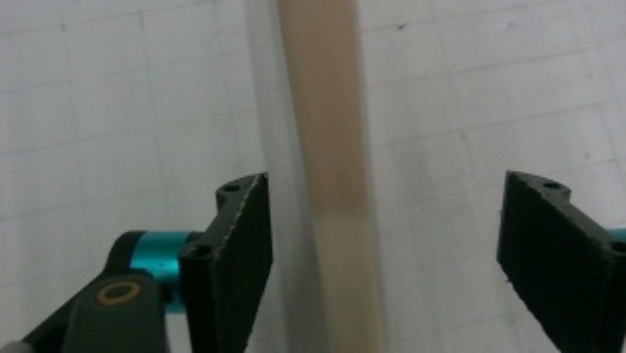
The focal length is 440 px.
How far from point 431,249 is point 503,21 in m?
0.081

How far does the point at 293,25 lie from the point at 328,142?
0.038 m

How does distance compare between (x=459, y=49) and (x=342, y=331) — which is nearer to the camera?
(x=342, y=331)

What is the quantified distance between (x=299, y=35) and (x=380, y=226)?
0.205 ft

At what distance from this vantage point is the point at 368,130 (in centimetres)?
13.6

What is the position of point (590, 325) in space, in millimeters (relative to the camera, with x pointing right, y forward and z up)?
(46, 69, -25)

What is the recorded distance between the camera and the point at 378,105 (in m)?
0.139

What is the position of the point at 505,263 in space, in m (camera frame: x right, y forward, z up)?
(0.045, 0.099, -0.020)

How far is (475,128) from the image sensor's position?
0.450 ft

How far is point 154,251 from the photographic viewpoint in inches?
2.98

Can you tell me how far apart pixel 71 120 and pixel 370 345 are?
11.1 cm

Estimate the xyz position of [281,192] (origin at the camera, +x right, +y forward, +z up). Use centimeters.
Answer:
(-0.9, 13.3, -0.5)

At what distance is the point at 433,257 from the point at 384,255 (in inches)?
0.58

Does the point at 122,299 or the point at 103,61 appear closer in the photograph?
the point at 122,299

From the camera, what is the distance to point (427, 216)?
13.2 centimetres

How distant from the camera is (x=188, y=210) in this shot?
133mm

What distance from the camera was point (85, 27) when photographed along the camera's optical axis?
0.475ft

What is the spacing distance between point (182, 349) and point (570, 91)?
0.139 metres

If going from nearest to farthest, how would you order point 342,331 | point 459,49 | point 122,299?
point 122,299 → point 342,331 → point 459,49

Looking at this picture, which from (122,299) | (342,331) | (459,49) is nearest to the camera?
(122,299)

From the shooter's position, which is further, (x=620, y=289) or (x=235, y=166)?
(x=235, y=166)

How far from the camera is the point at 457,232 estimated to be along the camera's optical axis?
13.0cm

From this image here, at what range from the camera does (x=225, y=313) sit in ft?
0.234
